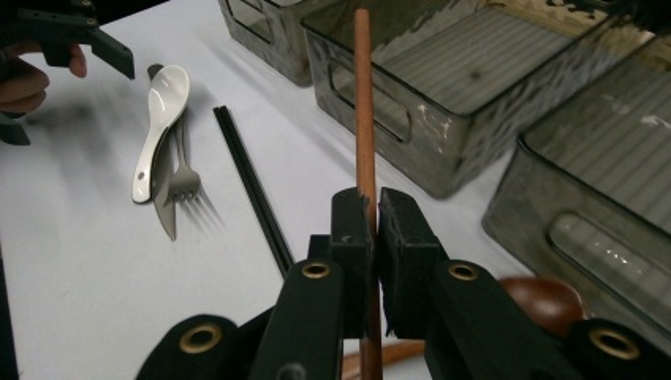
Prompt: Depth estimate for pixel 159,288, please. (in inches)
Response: Depth: 8.7 in.

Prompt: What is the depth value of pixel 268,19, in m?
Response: 0.295 m, roughly.

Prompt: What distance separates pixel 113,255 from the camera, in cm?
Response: Around 23.9 cm.

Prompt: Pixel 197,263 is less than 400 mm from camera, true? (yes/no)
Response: Yes

